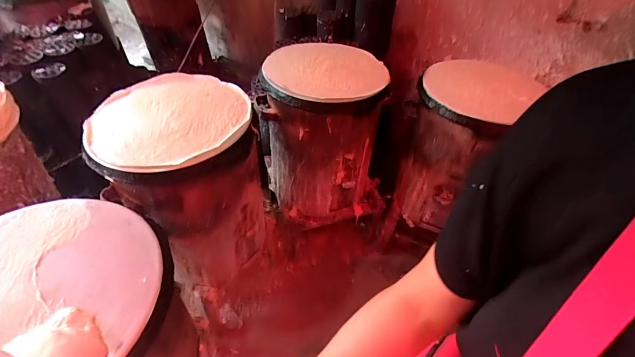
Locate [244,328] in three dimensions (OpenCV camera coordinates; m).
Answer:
(-0.275, 0.568, 1.268)

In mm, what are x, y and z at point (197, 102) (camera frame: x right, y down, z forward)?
(-304, -193, 851)

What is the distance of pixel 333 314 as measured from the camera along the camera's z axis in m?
1.451

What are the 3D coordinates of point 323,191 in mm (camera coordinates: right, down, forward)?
(21, 44, 1170)

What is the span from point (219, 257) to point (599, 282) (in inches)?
36.62

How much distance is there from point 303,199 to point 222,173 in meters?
0.516

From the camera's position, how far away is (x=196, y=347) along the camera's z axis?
71.0 cm

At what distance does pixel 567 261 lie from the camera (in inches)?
7.62

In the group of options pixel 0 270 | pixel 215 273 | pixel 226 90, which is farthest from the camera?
pixel 215 273

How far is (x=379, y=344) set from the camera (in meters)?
0.366

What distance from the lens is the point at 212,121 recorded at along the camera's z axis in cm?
79.7

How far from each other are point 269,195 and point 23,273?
121.7cm

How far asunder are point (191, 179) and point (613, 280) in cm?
70.5

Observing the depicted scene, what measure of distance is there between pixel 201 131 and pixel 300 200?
0.549 meters

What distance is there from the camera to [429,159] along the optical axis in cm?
112.0

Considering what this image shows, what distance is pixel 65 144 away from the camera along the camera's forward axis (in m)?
1.274

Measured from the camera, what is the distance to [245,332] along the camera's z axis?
49.54 inches

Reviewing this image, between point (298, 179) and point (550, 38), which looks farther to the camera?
point (550, 38)

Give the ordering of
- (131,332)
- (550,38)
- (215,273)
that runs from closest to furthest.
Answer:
(131,332), (215,273), (550,38)

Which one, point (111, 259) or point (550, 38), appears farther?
point (550, 38)

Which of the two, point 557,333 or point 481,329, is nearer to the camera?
point 557,333

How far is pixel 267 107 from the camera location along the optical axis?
102.2cm

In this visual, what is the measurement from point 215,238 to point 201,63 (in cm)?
173.0
